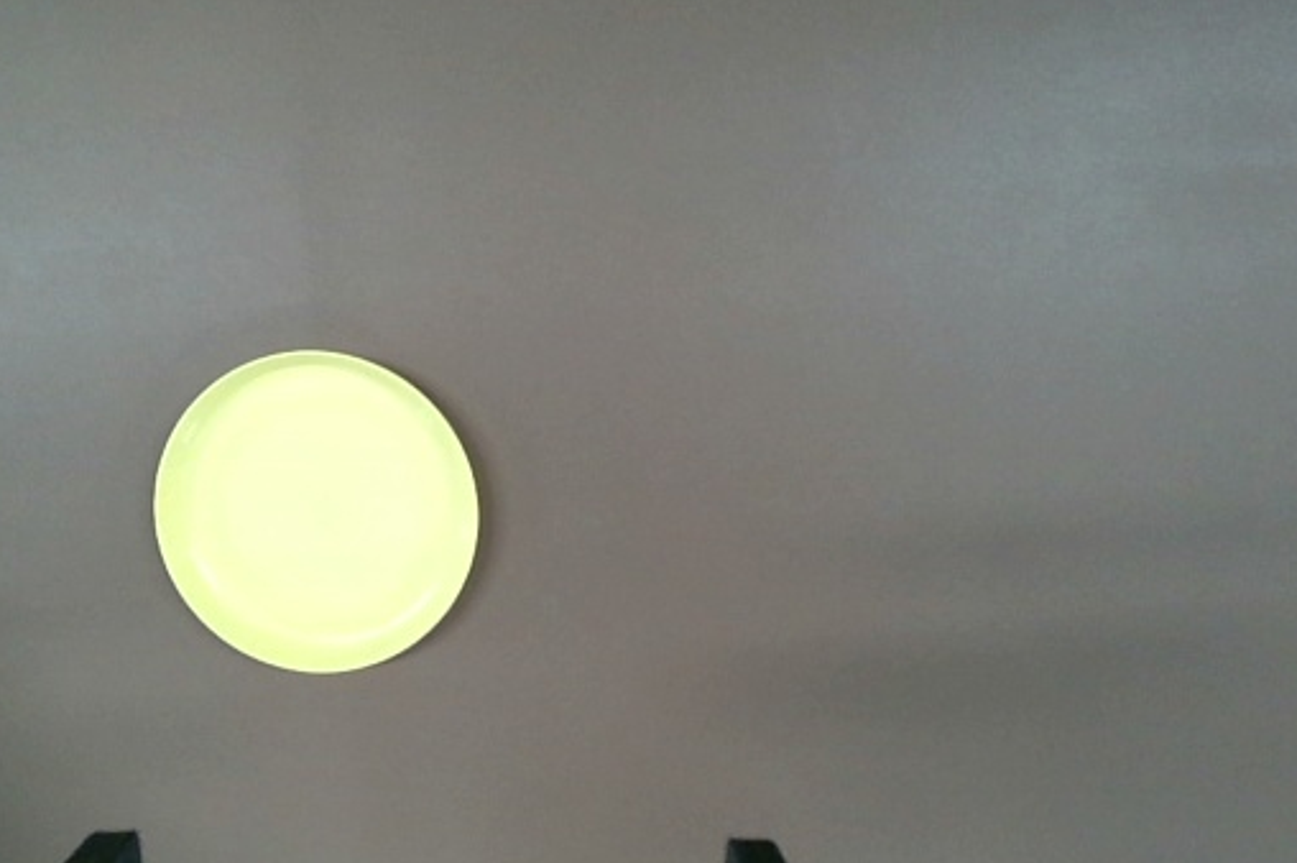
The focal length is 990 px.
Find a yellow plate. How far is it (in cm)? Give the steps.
Pixel: (320, 509)
Opposite edges: (200, 394), (433, 627)
Size in pixels = √((433 - 200)² + (627 - 394)²) = 330 px
Actual size ≈ 18.5 cm
Depth = focal length × actual size / size in pixels = 990 × 18.5 / 330 = 55.5 cm
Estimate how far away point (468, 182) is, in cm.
54.0
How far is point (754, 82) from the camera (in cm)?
52.5
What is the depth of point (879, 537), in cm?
55.7
